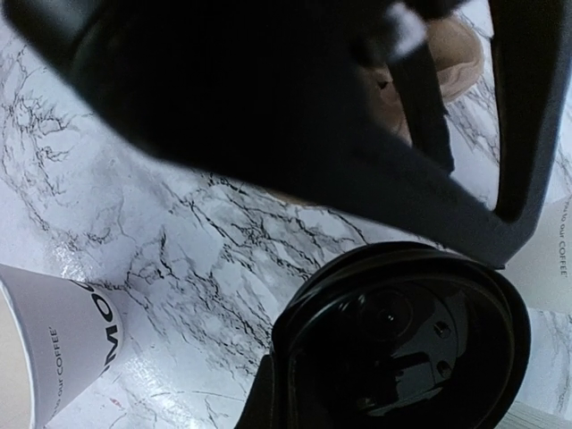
I want to know how far the spot at (104, 257) is from the camera. Measure in cm.
18.4 cm
Determine whether the spot at (228, 250) is positioned farther from the camera than the spot at (68, 283).
Yes
closest to cam between the spot at (120, 313) and the spot at (112, 328)?
The spot at (112, 328)
What's the depth to the spot at (12, 264) in cm?
17.6 cm
Please tell me the depth of the spot at (265, 392) as seen from the camera. Measure in cm.
7.0 cm
distance the spot at (265, 392) and the spot at (120, 313)
Measure in cm.
14.9 cm
need distance the spot at (12, 264) to the spot at (112, 328)
Measure in cm.
11.5 cm
